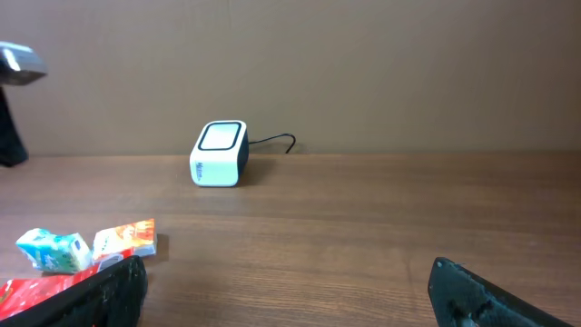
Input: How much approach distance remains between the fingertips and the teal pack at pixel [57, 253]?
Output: Approx. 187 mm.
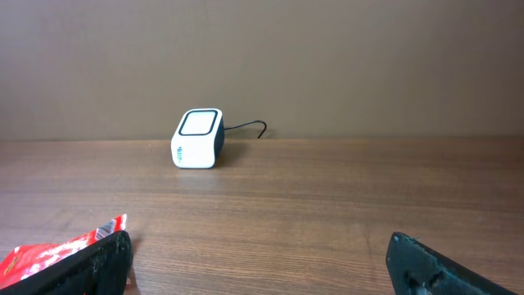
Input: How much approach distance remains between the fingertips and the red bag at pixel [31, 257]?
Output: Approx. 149 mm.
